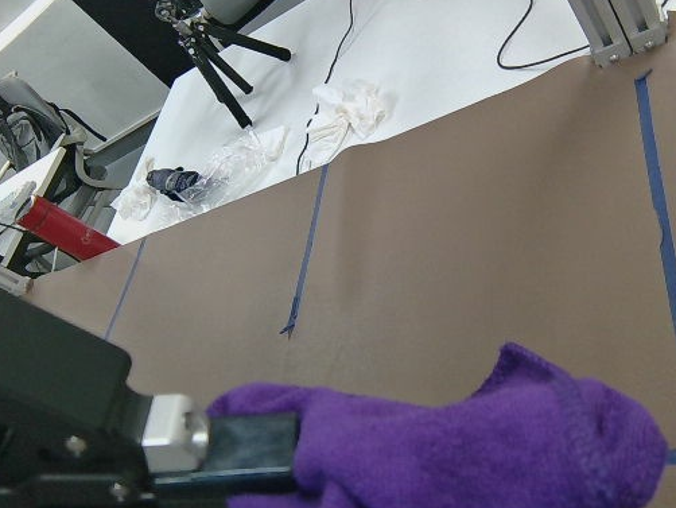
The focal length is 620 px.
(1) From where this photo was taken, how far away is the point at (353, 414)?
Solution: It's 0.198 metres away.
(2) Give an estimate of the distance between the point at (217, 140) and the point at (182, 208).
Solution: Looks like 0.169 metres.
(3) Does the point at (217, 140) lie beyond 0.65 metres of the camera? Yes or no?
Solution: Yes.
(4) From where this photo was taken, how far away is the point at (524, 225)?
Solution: I'd estimate 0.563 metres.
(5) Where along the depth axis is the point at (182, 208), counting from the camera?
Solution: Close to 1.246 metres.
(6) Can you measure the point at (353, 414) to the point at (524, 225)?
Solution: It's about 0.409 metres.
